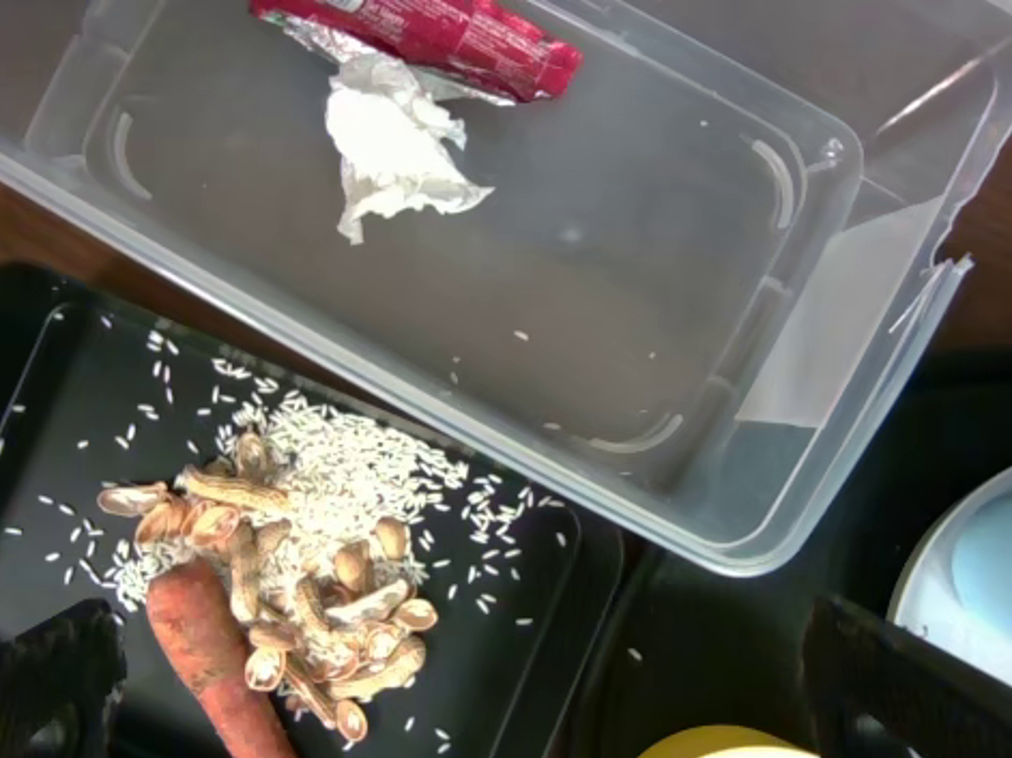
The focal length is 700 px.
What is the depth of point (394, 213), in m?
0.29
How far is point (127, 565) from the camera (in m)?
0.30
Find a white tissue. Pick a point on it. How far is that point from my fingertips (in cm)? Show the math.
Where the fingertips would meet: pixel (458, 634), depth: about 9.5 cm
White tissue: pixel (389, 125), depth: about 25.8 cm
Ahead = object depth - fingertip depth = 25.8 - 9.5 = 16.3 cm
Right of the fingertips: about -2.7 cm
Down from the fingertips: about -13.1 cm
Distance = sqrt(ahead^2 + right^2 + down^2) = sqrt(16.3^2 + (-2.7)^2 + (-13.1)^2) = 21.1 cm
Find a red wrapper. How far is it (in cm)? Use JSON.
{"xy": [456, 35], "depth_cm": 29.5}
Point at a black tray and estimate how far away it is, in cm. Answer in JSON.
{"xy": [41, 379], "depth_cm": 30.3}
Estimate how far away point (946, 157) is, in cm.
21.5
